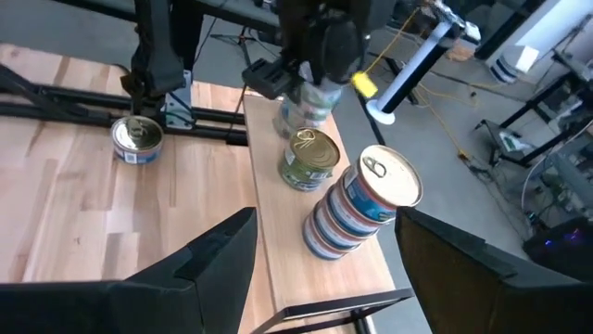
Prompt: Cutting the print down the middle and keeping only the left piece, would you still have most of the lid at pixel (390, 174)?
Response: no

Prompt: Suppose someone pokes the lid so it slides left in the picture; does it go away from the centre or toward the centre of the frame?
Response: toward the centre

